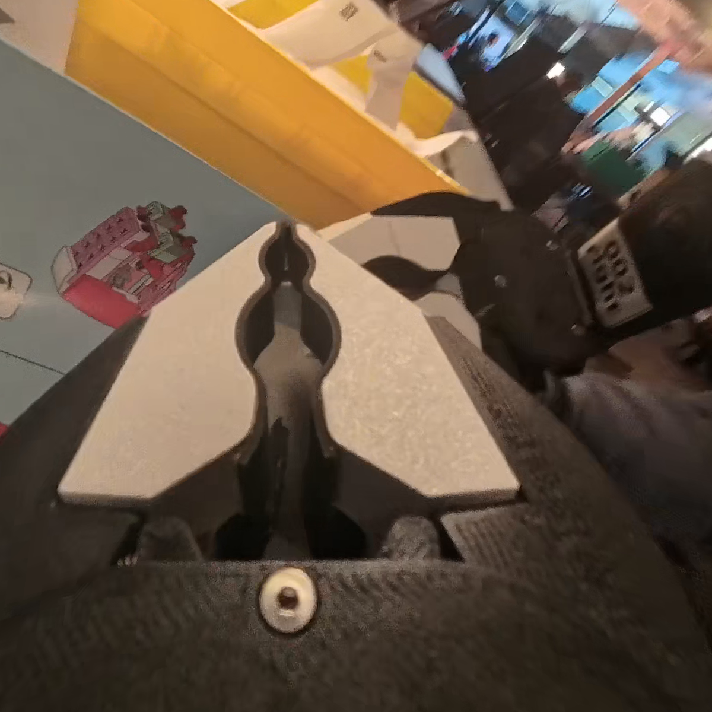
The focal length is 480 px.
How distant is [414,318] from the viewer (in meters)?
0.098

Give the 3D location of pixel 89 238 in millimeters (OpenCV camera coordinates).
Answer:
(-86, -38, 139)

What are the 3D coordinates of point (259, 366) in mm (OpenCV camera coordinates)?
(-48, 3, 231)

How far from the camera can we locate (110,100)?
0.245 meters

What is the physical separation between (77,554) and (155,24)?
0.258 m

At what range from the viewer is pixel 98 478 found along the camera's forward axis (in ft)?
0.216

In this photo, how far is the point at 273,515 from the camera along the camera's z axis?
191mm

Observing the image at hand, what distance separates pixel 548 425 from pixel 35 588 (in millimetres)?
73

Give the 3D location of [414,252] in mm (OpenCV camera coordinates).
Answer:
(22, -44, 195)

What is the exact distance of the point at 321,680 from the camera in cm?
5.0

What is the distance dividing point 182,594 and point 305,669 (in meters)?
0.014

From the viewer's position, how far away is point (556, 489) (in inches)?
2.90

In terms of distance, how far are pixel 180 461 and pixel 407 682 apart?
0.123 ft

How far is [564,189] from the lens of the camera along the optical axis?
4262 mm

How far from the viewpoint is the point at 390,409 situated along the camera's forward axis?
8.1 centimetres

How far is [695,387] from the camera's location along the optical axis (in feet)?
13.004
